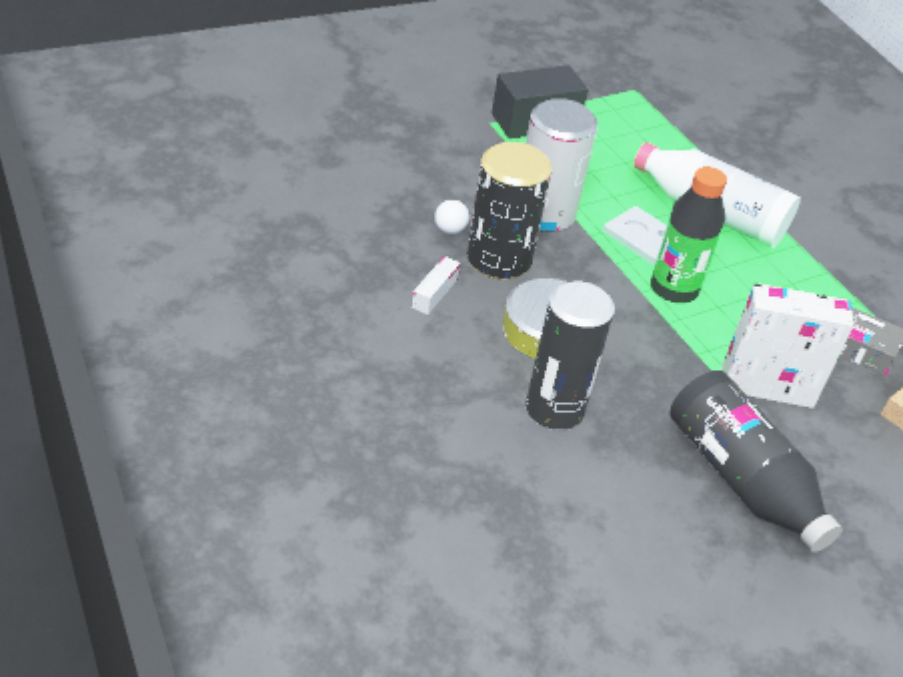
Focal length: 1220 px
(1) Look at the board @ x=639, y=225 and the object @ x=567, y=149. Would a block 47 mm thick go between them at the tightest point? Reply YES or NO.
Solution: NO.
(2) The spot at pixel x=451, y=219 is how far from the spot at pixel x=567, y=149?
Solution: 133 mm.
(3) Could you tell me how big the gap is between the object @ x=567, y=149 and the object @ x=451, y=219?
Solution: 56 mm.
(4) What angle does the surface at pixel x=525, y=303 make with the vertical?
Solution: 90°.
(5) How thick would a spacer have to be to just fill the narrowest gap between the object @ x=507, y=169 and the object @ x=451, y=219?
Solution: 13 mm.
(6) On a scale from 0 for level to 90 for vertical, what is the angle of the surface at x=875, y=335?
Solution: 1°.
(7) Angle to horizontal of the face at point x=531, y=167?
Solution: 1°.
